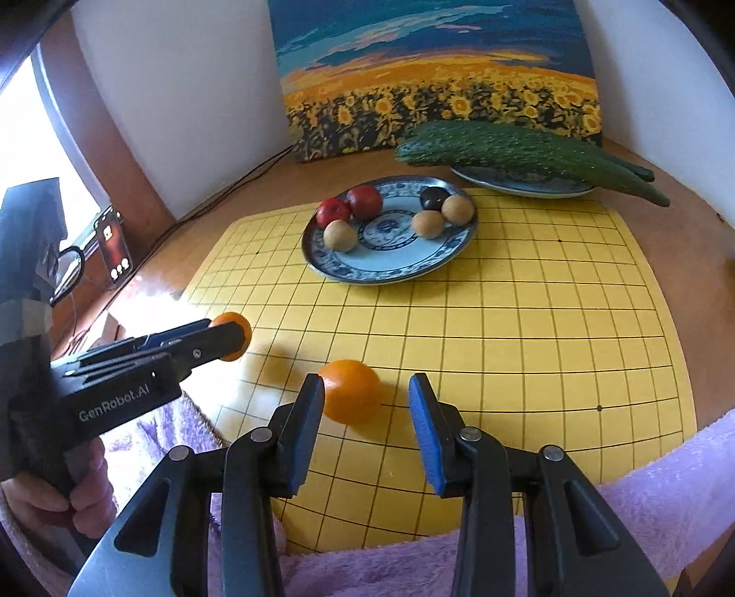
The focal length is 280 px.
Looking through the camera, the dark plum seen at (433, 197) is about 21 centimeters away.
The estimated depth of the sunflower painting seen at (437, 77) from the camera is 29 centimeters.
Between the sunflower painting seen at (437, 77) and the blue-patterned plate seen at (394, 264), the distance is 31 centimeters.
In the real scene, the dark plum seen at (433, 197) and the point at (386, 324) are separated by 11 centimeters, point to point.
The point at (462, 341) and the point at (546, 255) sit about 10 centimeters from each other.
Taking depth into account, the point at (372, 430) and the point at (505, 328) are 10 centimeters apart.
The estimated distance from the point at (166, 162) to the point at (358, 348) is 54 centimeters.
